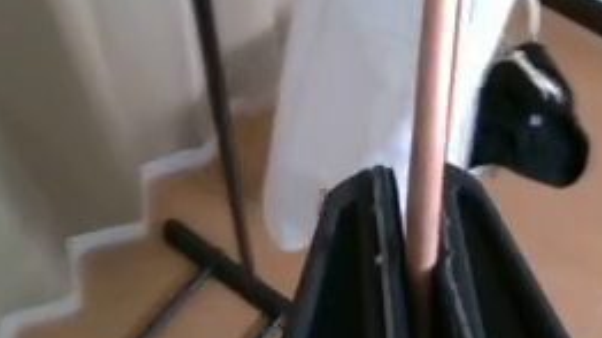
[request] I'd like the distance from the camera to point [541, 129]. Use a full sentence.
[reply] From the viewpoint of this photo, point [541, 129] is 1.12 meters away.
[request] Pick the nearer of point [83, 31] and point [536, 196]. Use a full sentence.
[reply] Between point [83, 31] and point [536, 196], the one that comes first in depth is point [83, 31].
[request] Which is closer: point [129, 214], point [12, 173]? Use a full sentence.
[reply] Weighing point [129, 214] against point [12, 173] for camera distance, the nearer is point [12, 173].
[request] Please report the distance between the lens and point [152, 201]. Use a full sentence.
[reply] From the lens, point [152, 201] is about 1.48 meters away.
